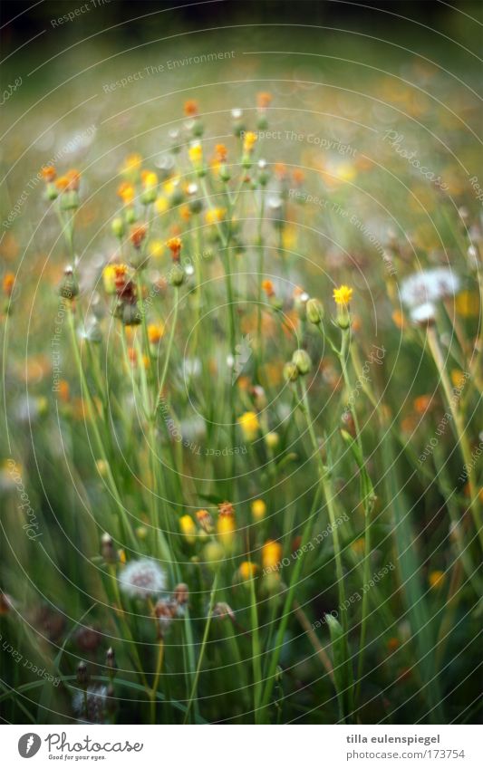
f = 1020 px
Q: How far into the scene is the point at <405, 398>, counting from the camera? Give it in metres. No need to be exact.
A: Depth: 0.62 m.
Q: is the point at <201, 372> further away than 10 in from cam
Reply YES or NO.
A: YES
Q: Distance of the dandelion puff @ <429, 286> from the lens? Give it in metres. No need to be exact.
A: Depth: 0.63 m.
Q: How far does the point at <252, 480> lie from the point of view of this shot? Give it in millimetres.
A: It's about 585 mm away.
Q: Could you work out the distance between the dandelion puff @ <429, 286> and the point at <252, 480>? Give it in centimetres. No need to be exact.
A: Around 16 cm.
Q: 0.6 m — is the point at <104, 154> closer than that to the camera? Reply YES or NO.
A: NO
